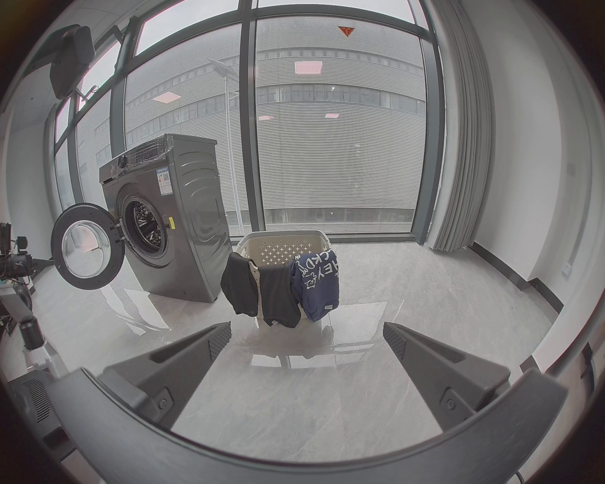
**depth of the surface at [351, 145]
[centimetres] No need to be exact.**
about 113 cm

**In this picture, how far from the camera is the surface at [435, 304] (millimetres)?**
about 727 mm

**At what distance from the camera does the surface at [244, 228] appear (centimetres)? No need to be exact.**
about 142 cm

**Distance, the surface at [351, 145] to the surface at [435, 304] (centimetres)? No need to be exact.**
about 123 cm

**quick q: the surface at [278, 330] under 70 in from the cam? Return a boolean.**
true

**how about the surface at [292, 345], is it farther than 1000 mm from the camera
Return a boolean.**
false

